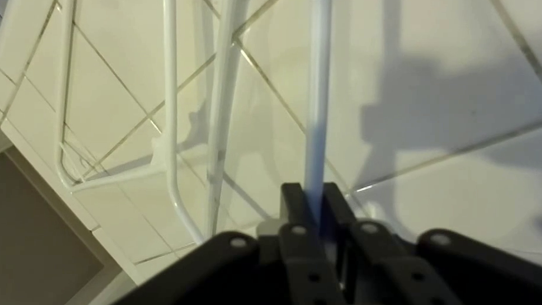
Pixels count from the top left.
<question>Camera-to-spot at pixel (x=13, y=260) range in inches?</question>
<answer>~102.8 inches</answer>
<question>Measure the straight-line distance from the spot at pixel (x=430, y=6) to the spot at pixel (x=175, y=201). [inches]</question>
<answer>~10.0 inches</answer>
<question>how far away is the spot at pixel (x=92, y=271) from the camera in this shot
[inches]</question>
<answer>~115.7 inches</answer>
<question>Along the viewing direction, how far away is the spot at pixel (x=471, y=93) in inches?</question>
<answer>~7.8 inches</answer>
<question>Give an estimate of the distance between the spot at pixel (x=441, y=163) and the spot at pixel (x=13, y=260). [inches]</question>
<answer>~118.9 inches</answer>
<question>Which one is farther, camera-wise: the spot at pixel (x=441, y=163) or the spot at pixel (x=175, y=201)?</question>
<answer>the spot at pixel (x=175, y=201)</answer>
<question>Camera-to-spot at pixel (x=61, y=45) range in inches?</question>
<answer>~12.9 inches</answer>
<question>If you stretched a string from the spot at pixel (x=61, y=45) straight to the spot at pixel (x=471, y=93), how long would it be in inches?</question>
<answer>~11.4 inches</answer>
